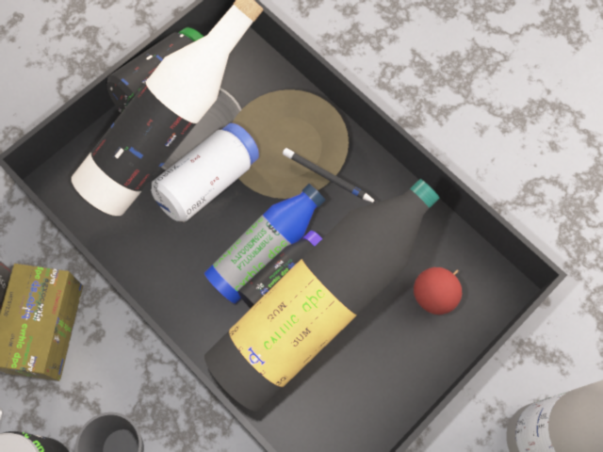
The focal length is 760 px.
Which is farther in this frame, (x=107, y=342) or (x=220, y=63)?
(x=107, y=342)

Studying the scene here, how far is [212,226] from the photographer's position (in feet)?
3.292

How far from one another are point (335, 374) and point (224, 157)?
0.301 meters

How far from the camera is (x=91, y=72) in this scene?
107.7cm

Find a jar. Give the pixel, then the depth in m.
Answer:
(204, 172), 0.913 m

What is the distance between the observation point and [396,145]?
1011 mm

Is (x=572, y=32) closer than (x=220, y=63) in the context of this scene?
No

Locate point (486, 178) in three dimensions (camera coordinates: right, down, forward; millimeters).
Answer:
(253, -65, 1038)

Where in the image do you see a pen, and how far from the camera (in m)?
(327,175), 0.968 m

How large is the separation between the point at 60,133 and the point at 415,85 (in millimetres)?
494

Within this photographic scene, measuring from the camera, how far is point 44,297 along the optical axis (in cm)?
89.8

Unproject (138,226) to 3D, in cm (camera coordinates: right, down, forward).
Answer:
(-21.5, 0.1, 100.1)

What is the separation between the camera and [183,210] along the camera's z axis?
0.903 meters

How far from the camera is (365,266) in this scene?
806 millimetres

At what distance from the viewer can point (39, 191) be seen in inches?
39.91

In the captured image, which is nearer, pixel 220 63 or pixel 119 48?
pixel 220 63

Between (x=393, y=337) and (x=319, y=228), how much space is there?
17.2cm

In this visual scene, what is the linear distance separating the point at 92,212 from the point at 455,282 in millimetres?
479

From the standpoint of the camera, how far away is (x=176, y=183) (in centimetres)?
90.0

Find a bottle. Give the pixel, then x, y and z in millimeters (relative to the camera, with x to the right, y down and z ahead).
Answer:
(263, 242), at (-46, 20, 922)
